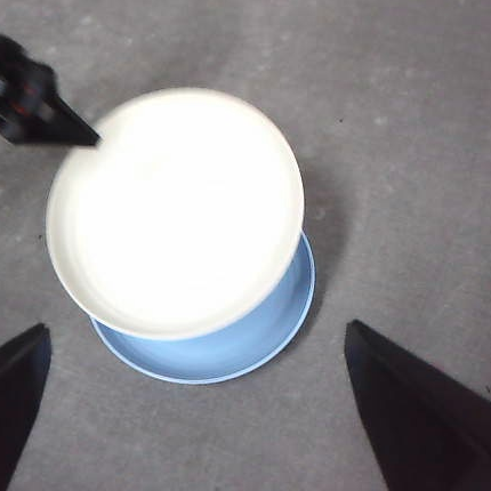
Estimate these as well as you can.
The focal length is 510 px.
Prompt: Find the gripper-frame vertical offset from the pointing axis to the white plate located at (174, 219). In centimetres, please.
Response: 7.2 centimetres down

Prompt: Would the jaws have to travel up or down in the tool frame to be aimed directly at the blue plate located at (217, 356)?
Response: down

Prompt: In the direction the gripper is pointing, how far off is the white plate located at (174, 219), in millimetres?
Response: 259 millimetres

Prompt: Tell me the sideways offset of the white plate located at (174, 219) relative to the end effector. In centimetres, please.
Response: 1.8 centimetres to the left

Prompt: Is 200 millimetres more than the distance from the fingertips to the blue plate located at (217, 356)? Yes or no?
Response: no

